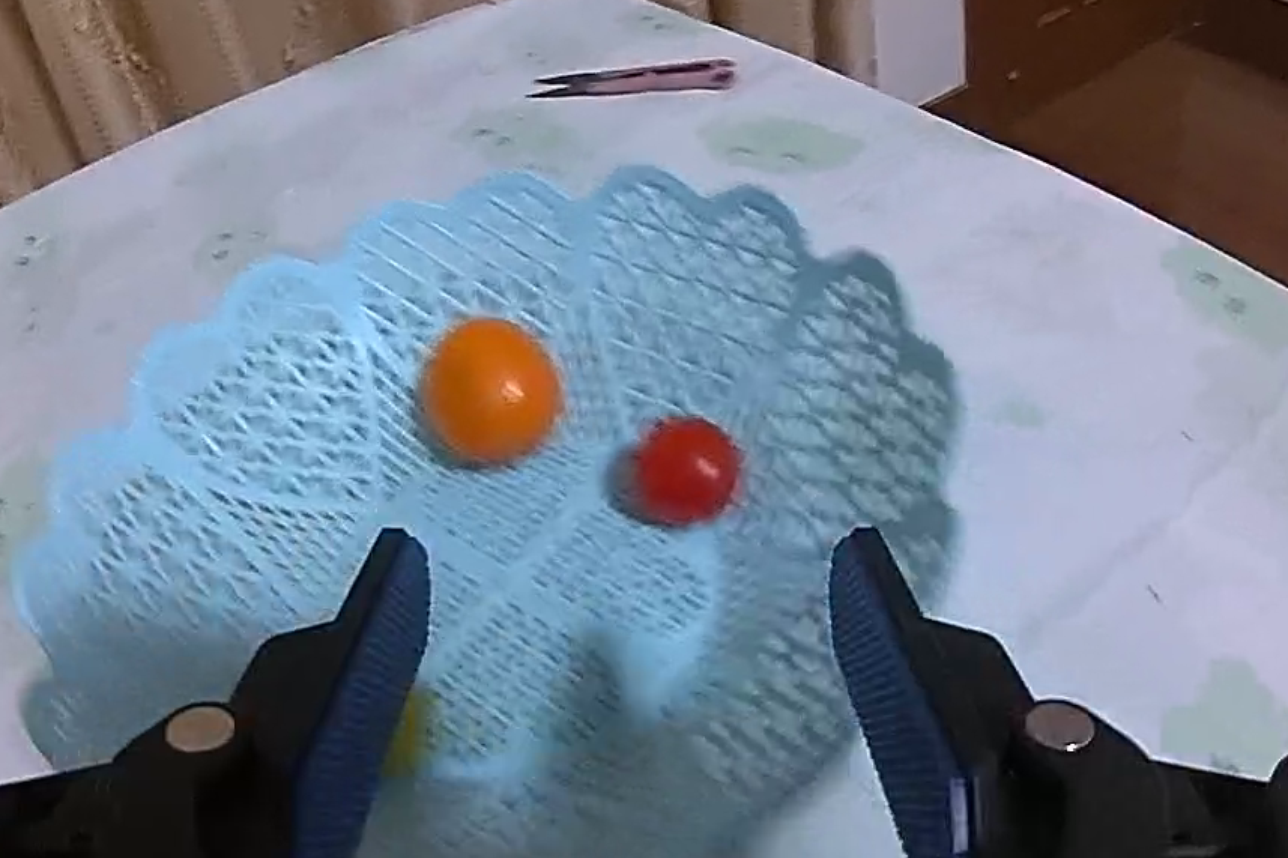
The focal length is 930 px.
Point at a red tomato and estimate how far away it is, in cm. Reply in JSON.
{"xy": [686, 471], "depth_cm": 21.3}
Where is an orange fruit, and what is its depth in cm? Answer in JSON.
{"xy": [493, 395], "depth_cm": 23.7}
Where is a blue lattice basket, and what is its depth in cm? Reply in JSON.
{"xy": [634, 687], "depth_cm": 19.1}
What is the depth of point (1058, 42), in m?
1.710
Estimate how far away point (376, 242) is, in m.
0.269
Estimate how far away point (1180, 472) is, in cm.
20.7
